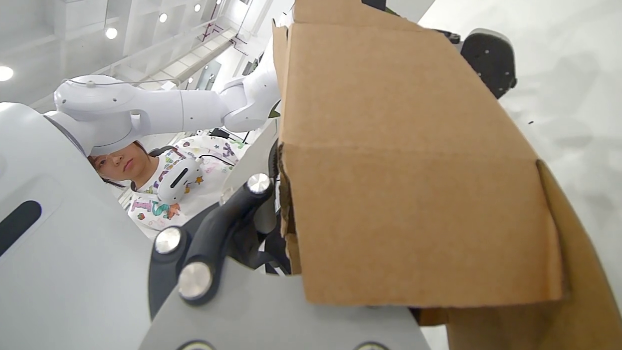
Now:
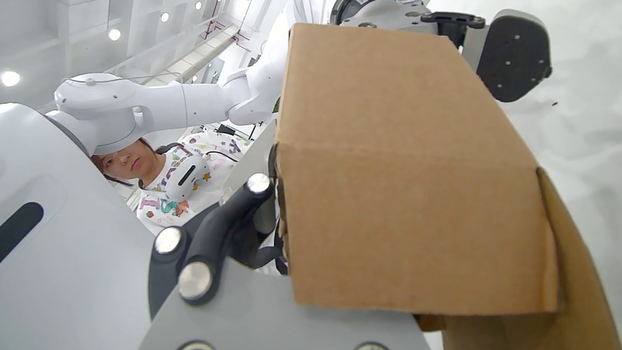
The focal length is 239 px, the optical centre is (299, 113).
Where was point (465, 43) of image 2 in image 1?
hidden
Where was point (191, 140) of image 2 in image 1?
[185, 143]
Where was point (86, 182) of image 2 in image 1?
[83, 183]
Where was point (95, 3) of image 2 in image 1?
[93, 1]
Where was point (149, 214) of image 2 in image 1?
[141, 216]
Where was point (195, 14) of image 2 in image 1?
[194, 16]
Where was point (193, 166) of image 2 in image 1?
[186, 169]
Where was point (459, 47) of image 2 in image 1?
hidden
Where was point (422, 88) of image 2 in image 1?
moved
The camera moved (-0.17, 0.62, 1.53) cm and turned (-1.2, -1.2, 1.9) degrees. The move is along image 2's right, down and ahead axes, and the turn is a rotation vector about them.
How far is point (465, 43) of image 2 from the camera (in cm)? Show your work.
Match in image 1: hidden, so can't triangulate
Depth: about 16.4 cm
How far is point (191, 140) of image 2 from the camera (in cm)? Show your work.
Match in image 1: (185, 143)
Lens distortion: small
With the camera's turn undone = (185, 143) rotated by (1.2, 1.2, -1.9) degrees = (192, 141)
Disparity in x = 192 - 191 = 1 px, too small to triangulate
Depth: about 90.8 cm
